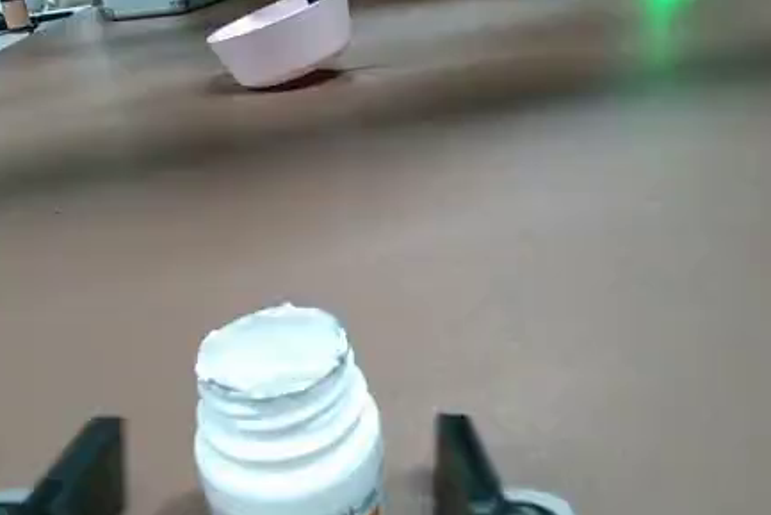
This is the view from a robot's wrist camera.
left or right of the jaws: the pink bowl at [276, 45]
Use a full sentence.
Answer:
Relative to the gripper, the pink bowl at [276, 45] is on the left.
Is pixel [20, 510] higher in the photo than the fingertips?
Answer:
No.
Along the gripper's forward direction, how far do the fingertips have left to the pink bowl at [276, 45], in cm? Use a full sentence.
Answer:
The forward distance from the fingertips along the gripper's axis to the pink bowl at [276, 45] is 37.8 centimeters.
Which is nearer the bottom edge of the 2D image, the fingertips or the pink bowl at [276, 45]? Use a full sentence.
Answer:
The fingertips are nearer the bottom of the 2D image than the pink bowl at [276, 45].
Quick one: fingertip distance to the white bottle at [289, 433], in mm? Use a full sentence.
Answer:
The gap from the gripper tips to the white bottle at [289, 433] is around 43 millimeters.
